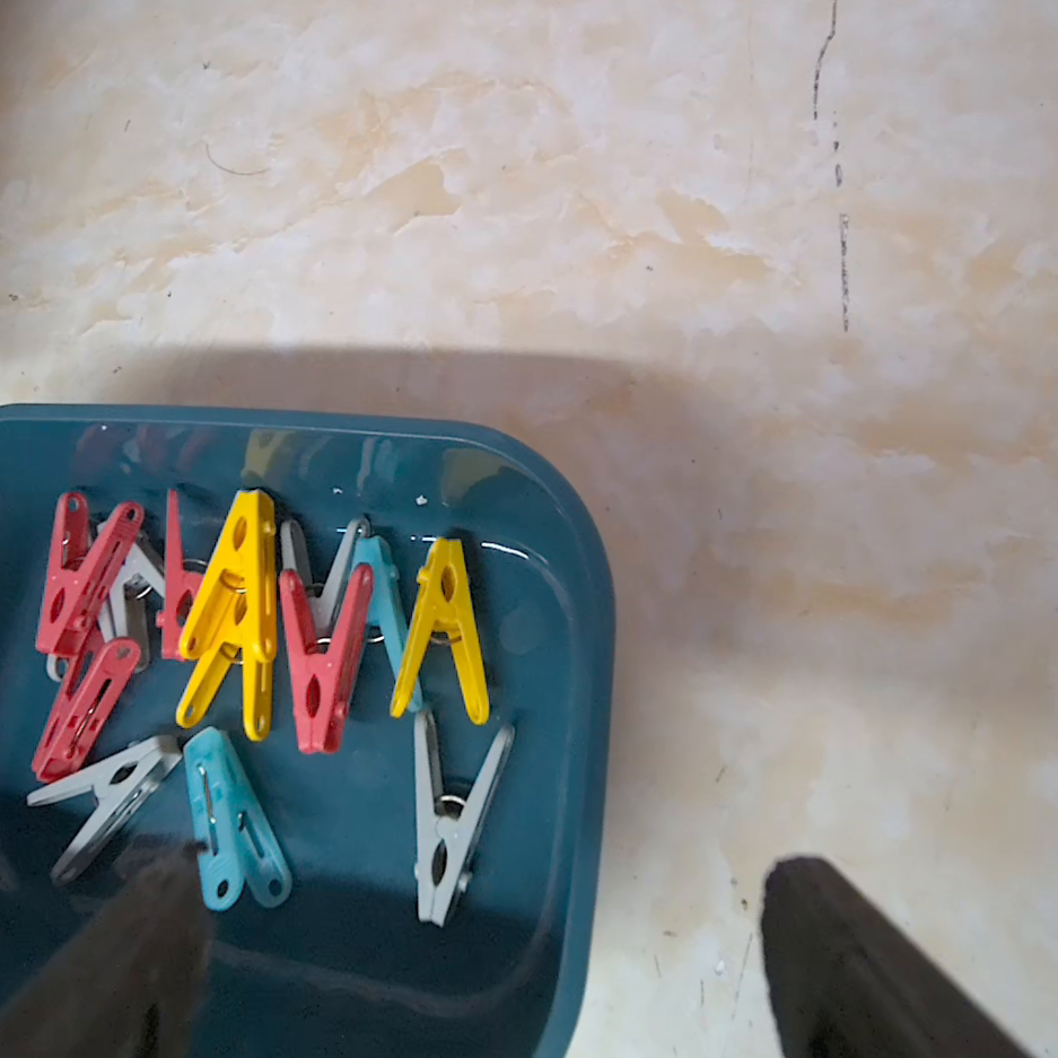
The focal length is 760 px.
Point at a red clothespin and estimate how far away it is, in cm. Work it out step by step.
Position in the image: (99, 675)
Edges: (40, 779), (118, 638)
Size in pixels = sqrt((118 - 40)^2 + (779 - 638)^2) = 161 px
Physical size ≈ 5.6 cm
Distance from the camera = focal length * physical size / size in pixels = 760 * 5.6 / 161 = 26.4 cm
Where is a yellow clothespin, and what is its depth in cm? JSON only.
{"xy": [446, 600], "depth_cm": 24.5}
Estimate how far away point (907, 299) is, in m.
0.254
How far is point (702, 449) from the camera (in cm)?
25.6
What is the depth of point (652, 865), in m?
0.222
